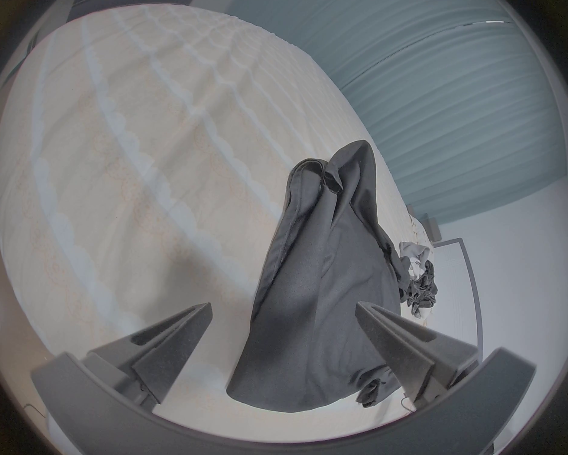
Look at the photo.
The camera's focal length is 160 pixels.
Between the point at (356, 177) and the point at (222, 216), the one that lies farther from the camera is the point at (356, 177).
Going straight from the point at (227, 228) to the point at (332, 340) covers 17.7 centimeters.
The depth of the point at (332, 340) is 16.1 centimeters.
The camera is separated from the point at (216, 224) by 11.6 centimeters.
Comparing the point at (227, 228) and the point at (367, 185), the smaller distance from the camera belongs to the point at (227, 228).
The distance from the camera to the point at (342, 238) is 23.0 centimeters.
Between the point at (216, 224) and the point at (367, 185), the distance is 26.0 centimeters.
